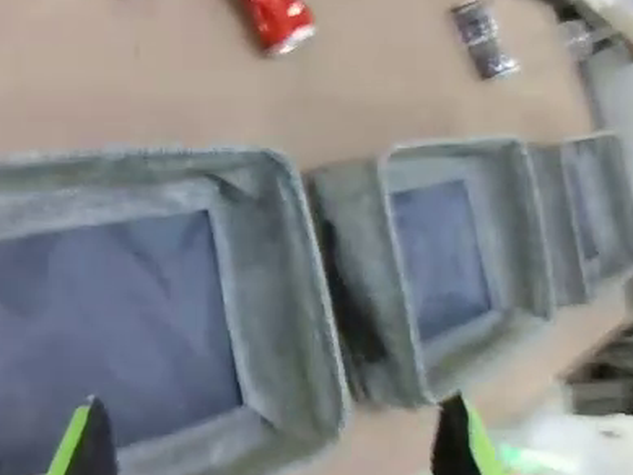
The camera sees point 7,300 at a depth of 13.3 inches.
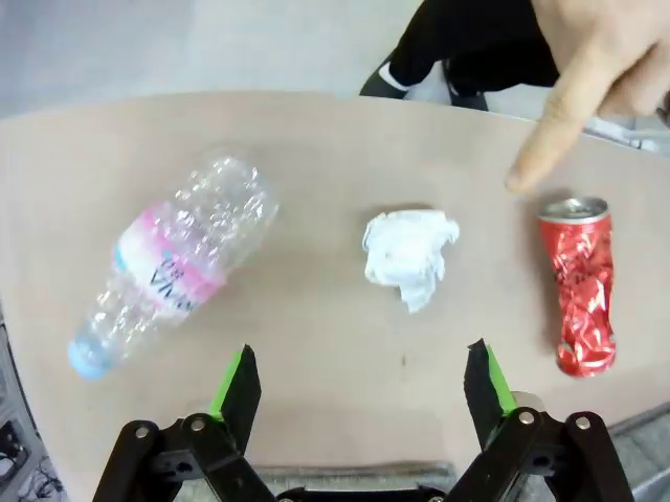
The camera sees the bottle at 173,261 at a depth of 6.9 inches.
